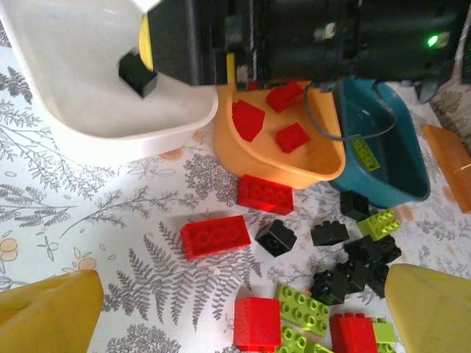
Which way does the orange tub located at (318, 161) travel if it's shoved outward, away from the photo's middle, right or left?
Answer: right
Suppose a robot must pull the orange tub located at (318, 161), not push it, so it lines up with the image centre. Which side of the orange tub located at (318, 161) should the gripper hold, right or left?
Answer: left
